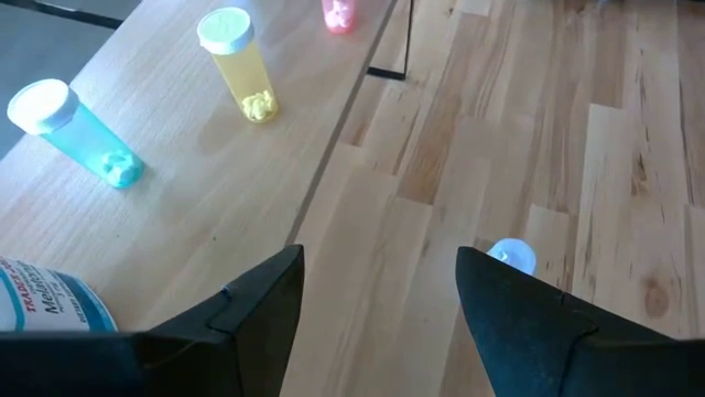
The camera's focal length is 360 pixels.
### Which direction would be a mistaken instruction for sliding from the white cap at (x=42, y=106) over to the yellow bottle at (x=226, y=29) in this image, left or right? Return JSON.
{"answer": "left"}

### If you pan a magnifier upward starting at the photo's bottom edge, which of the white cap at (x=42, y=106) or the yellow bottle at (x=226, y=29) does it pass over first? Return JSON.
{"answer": "the white cap"}

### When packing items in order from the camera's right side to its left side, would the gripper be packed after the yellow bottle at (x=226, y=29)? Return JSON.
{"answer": "no"}

